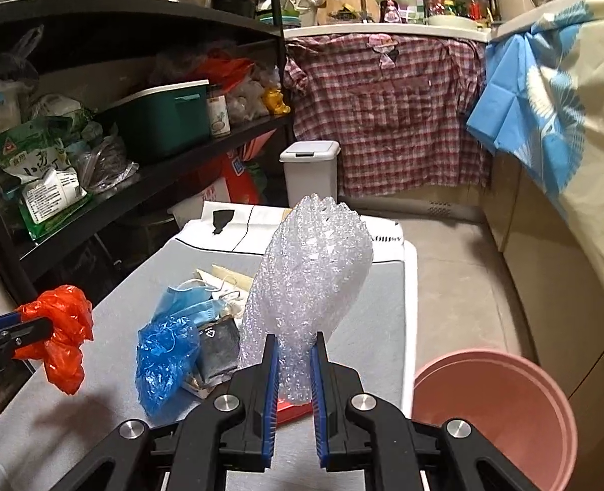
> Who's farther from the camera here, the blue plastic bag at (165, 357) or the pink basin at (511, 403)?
The pink basin.
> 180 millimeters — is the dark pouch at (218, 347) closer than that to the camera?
No.
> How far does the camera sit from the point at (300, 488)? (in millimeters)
200 millimeters.
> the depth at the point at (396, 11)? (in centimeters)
127.0 centimeters.
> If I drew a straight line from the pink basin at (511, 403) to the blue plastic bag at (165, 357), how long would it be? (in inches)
18.1 inches.
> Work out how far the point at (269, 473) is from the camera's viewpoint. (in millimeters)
216 millimeters.
